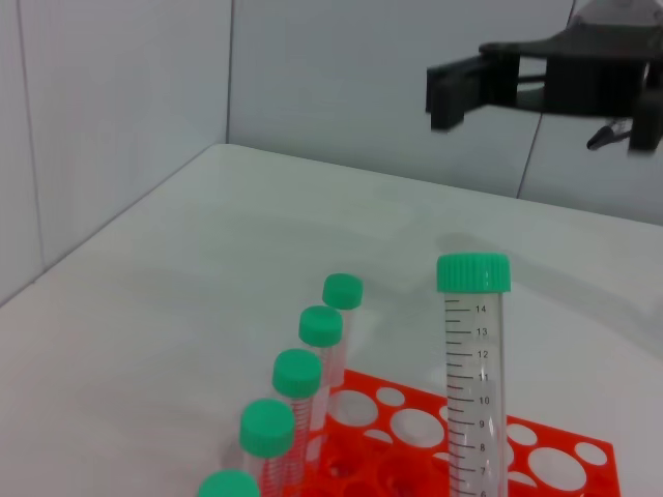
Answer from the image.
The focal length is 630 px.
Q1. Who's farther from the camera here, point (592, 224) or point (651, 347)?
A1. Point (592, 224)

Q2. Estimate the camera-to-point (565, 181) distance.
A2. 79.2 centimetres

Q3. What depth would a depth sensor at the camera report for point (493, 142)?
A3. 78.0 centimetres

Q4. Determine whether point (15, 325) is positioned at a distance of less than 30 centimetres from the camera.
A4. No

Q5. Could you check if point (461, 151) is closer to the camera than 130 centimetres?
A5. Yes

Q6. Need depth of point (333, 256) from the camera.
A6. 59.5 centimetres

